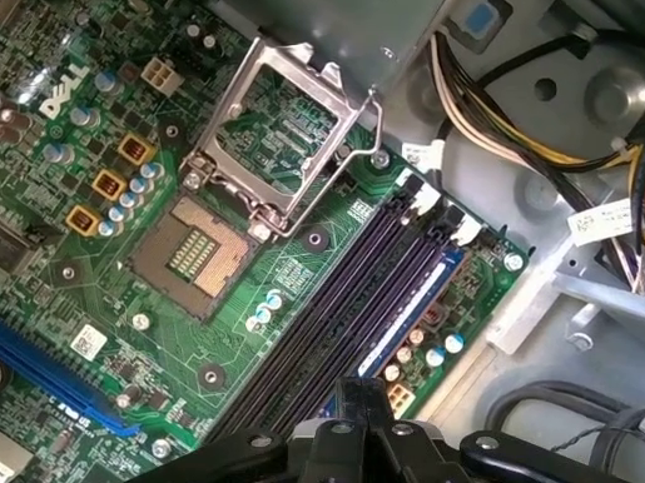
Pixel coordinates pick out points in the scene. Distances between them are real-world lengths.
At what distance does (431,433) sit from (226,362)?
0.120 meters

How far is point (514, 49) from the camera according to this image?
0.710 feet

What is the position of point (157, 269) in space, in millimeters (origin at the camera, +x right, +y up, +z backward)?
(-70, -12, -209)

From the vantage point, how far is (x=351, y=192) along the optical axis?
8.27 inches

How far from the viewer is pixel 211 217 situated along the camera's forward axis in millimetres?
208

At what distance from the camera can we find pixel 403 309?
0.196 meters

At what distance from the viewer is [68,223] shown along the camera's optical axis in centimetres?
20.3

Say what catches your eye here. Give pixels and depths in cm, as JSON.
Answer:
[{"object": "empty processor socket", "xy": [194, 249], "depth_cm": 21.1}, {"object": "ram", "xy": [407, 312], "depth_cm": 18.8}]

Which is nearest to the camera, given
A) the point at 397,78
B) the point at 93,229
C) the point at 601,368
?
the point at 397,78

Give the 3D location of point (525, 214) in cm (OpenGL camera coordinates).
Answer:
(9.2, 1.2, -22.3)

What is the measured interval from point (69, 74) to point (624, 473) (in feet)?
1.015

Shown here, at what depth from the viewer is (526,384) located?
0.230m

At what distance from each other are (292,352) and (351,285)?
38mm

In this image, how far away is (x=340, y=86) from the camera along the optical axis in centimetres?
18.1

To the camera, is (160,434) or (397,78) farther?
(160,434)

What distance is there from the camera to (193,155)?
0.202 meters

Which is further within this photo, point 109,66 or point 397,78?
point 109,66

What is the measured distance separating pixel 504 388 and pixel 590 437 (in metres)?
0.047
